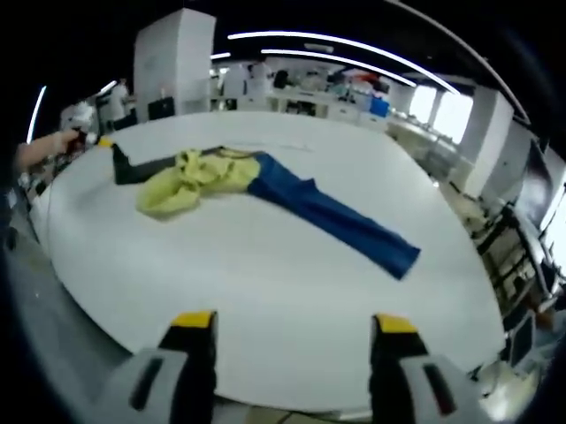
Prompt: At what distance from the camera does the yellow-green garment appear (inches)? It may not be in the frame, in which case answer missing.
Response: 11.7

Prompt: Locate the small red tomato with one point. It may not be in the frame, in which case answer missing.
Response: missing

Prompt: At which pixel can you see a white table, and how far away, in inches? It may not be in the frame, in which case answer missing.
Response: <265, 265>, 9.2 inches

